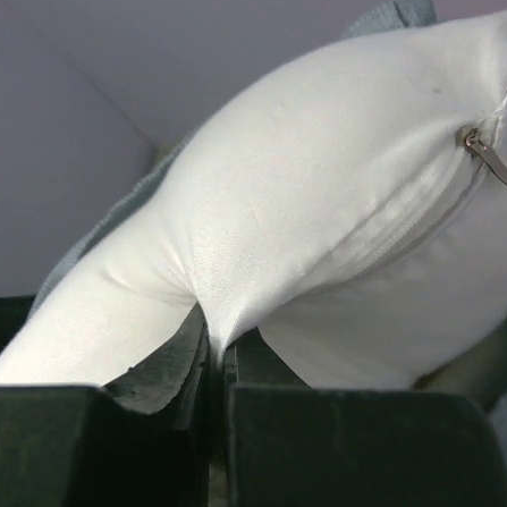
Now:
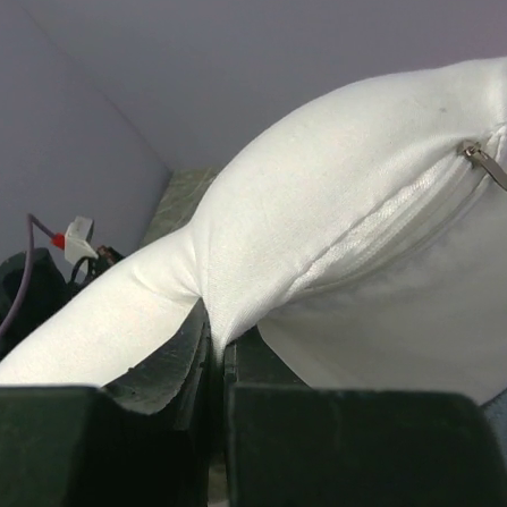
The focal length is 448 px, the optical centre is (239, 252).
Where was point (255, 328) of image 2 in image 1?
on the gripper
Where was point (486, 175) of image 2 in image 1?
moved
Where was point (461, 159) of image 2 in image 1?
moved
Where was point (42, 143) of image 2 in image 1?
[3, 118]
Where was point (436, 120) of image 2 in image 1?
moved
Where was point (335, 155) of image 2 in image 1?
moved
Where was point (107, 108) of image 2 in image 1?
[74, 75]
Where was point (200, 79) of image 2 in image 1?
[172, 32]
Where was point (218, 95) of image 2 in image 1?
[194, 49]
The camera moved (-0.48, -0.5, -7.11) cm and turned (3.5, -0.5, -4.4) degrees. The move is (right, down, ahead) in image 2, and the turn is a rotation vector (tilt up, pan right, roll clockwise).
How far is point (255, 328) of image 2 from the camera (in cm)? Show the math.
Match in image 1: it moves with the camera, so can't triangulate
Estimated depth ~ 11.2 cm
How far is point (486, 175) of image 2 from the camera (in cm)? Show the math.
Match in image 1: it moved, so can't triangulate
Estimated depth ~ 12.2 cm
